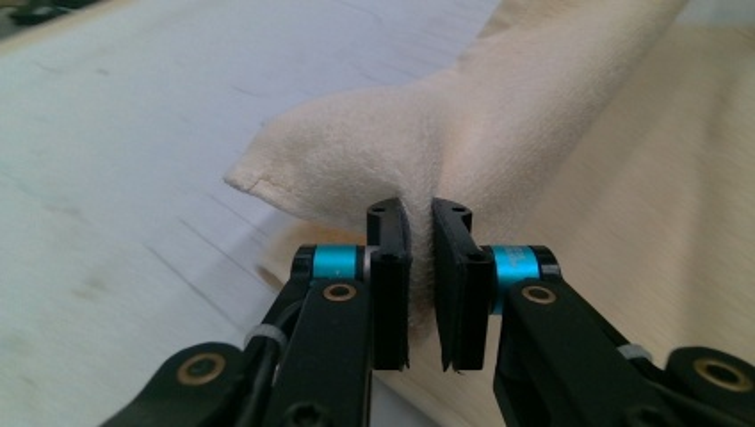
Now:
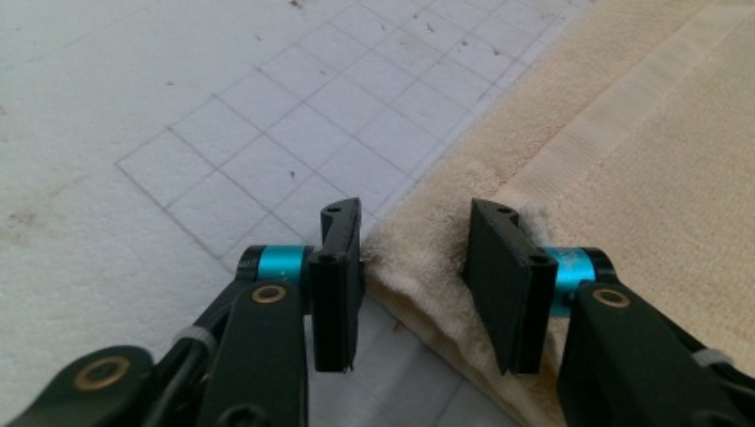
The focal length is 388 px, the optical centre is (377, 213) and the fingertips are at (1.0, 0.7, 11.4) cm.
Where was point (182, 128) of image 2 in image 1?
[190, 220]
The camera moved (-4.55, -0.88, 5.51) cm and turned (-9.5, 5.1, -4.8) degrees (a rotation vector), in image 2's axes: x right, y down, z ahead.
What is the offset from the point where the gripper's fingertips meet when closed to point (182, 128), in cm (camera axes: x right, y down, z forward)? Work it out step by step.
Match in image 1: (190, 220)
Lens distortion: small
With the camera's turn undone = (190, 220) rotated by (9.5, -5.1, 4.8) degrees = (145, 136)
Disparity in x = 145 - 182 = -37 px
Pixels from centre = 145 - 377 = -232 px
Depth = (focal length * move right - pixels from centre * move ahead) / disparity = (388 * (-4.55) - (-232) * 5.51) / (-37) = (-1765.4 - (-1278.32)) / (-37) = -487.08 / (-37) = 13.2 cm
Right of the camera = (x - centre x) * depth / focal length = (182 - 377) * 13.2 / 388 = -6.6 cm
Down from the camera = (y - centre y) * depth / focal length = (128 - 213) * 13.2 / 388 = -2.9 cm
Offset = (right, down, depth) - fingertips = (-6.6, -2.9, 13.2) - (1.0, 0.7, 11.4) = (-7.6, -3.6, 1.8) cm
If I closed now, would that point be between the fingertips? no
